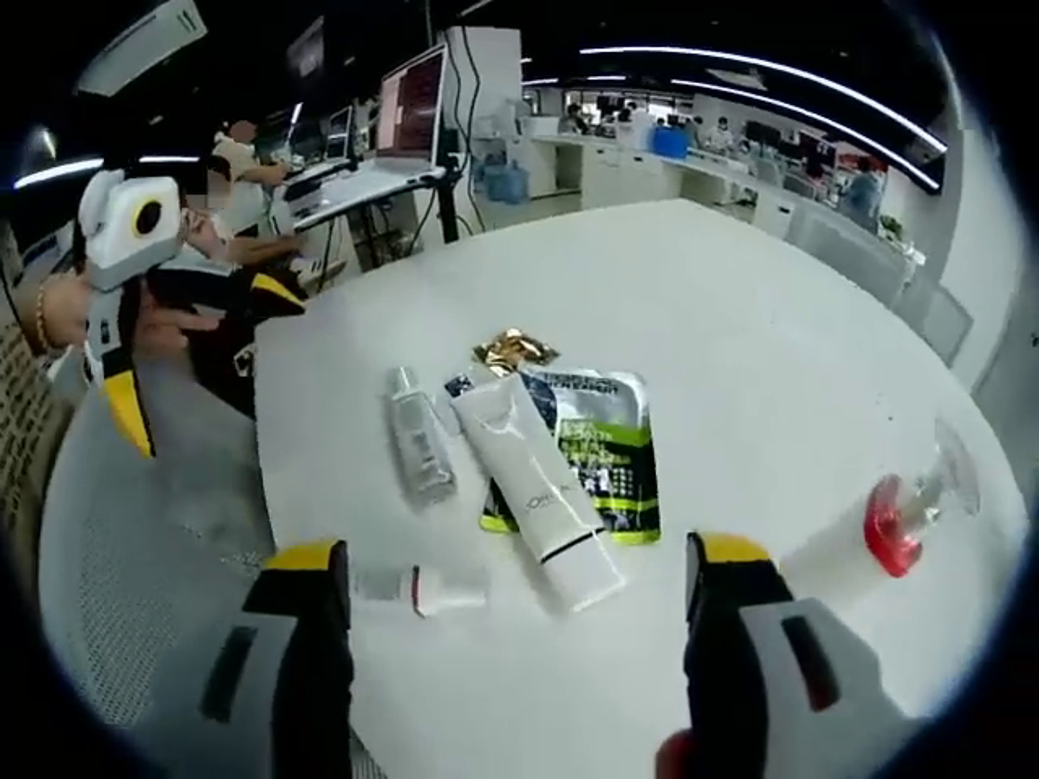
[request] In this image, is the white tube seen at (x=557, y=518) narrower than 2 centimetres?
a) No
b) Yes
[reply] a
[request] Which is more close to camera, the small bottle seen at (x=427, y=469) or the white tube seen at (x=557, y=518)?
a) the small bottle
b) the white tube
[reply] b
[request] What distance is there between the small bottle seen at (x=427, y=469) and the white tube seen at (x=557, y=518)?
a) 6.1 centimetres
b) 8.8 centimetres
[reply] b
